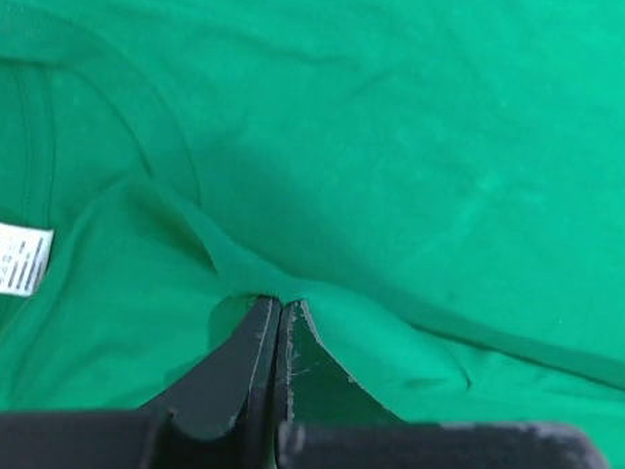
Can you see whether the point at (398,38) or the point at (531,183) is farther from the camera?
The point at (531,183).
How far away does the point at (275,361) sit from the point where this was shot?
9.8cm.
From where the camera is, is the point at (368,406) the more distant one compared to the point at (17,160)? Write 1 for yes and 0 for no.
0
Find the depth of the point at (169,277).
25.2cm.
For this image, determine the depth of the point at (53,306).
23.7cm.
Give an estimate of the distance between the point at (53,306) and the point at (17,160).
6.6cm.
